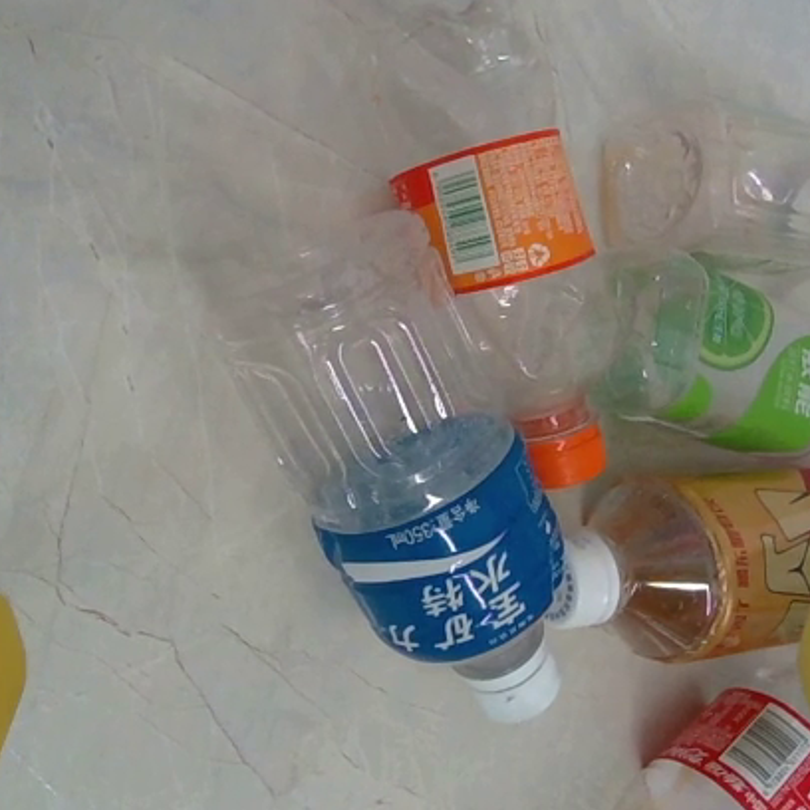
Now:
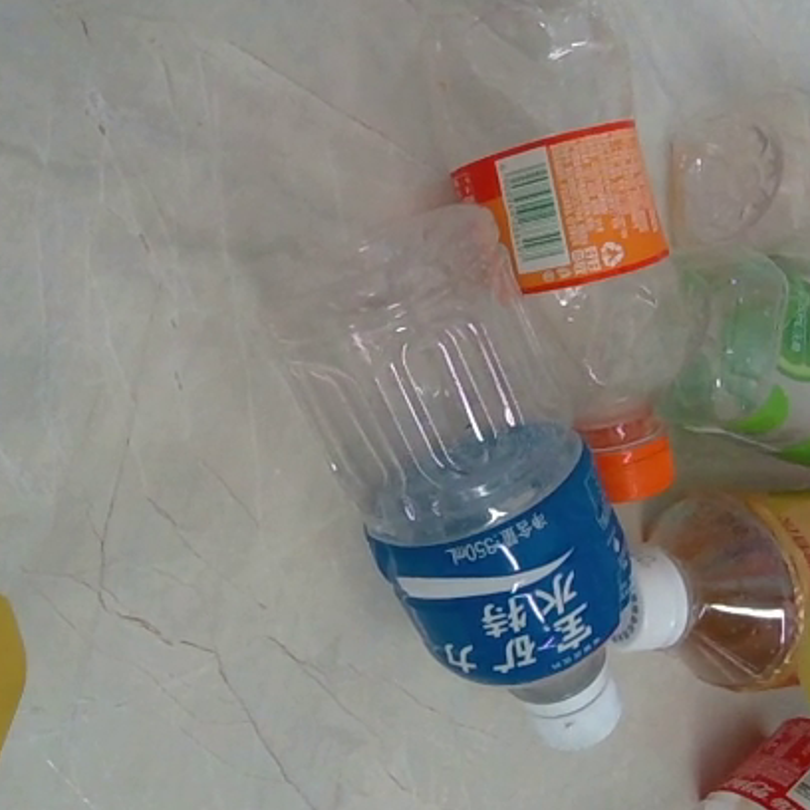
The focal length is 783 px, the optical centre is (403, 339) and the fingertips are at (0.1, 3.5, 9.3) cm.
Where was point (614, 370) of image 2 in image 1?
[544, 364]
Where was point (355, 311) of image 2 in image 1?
[296, 313]
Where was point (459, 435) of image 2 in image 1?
[394, 428]
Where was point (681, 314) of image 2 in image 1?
[609, 310]
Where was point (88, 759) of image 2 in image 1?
[49, 747]
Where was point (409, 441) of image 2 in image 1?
[348, 435]
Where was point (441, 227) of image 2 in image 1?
[376, 232]
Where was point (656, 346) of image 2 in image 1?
[585, 340]
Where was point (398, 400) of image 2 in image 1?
[336, 396]
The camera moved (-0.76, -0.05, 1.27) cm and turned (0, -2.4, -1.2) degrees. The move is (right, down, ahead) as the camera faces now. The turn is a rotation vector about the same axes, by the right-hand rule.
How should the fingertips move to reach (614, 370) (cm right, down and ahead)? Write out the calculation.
Same point in image 1: (544, 364)
Lens distortion: small
Without the rotation = (544, 364) rotated by (0, 2.4, 1.2) degrees = (578, 368)
Parallax in x = 578 - 614 = -36 px
Pixels from centre = 578 - 403 = 175 px
Depth = (focal length * move right - pixels from centre * move ahead) / parallax = (783 * (-0.76) - 175 * 1.27) / (-36) = (-595.08 - 222.25) / (-36) = -817.33 / (-36) = 22.7 cm
Right of the camera = (x - centre x) * depth / focal length = (614 - 403) * 22.7 / 783 = 6.1 cm
Down from the camera = (y - centre y) * depth / focal length = (370 - 339) * 22.7 / 783 = 0.9 cm
From the fingertips = (right, down, depth) - fingertips = (6.1, 0.9, 22.7) - (0.1, 3.5, 9.3) = (6.0, -2.6, 13.4) cm
If I closed now, would that point be between the fingertips? no
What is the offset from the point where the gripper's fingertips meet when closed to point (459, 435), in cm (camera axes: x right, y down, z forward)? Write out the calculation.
Same point in image 1: (394, 428)
Lens distortion: small
Without the rotation = (394, 428) rotated by (0, 2.4, 1.2) degrees = (425, 428)
Parallax in x = 425 - 459 = -34 px
Pixels from centre = 425 - 403 = 22 px
Depth = (focal length * move right - pixels from centre * move ahead) / parallax = (783 * (-0.76) - 22 * 1.27) / (-34) = (-595.08 - 27.94) / (-34) = -623.02 / (-34) = 18.3 cm
Right of the camera = (x - centre x) * depth / focal length = (459 - 403) * 18.3 / 783 = 1.3 cm
Down from the camera = (y - centre y) * depth / focal length = (435 - 339) * 18.3 / 783 = 2.2 cm
From the fingertips = (right, down, depth) - fingertips = (1.3, 2.2, 18.3) - (0.1, 3.5, 9.3) = (1.2, -1.3, 9.0) cm
If I closed now, would that point be between the fingertips? no
